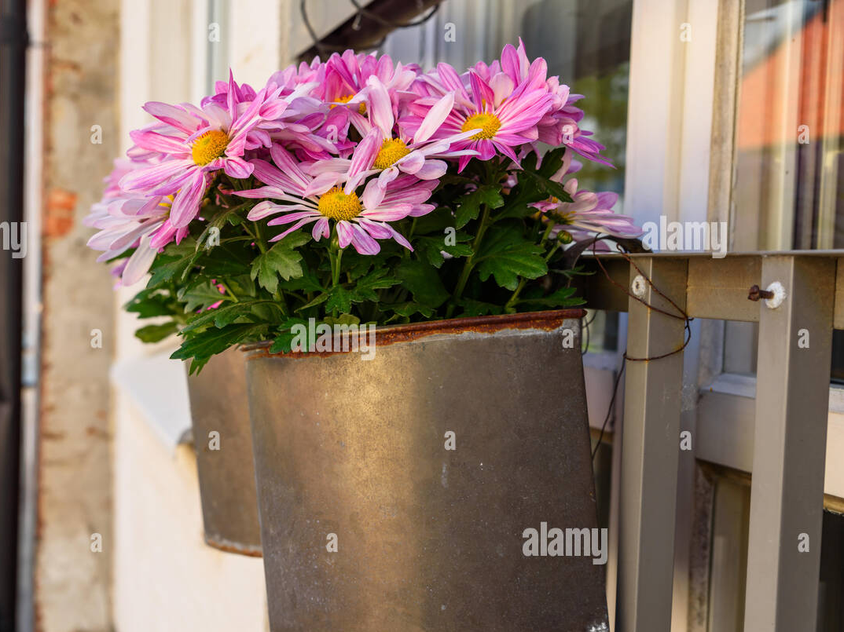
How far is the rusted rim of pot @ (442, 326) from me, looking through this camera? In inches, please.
34.7 in
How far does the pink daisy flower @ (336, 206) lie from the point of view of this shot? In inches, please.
34.5 in
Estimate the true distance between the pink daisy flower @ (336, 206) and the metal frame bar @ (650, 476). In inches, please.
9.9 in
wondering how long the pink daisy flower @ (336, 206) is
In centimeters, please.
11.1 cm
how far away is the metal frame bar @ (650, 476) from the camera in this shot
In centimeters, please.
92.1 cm
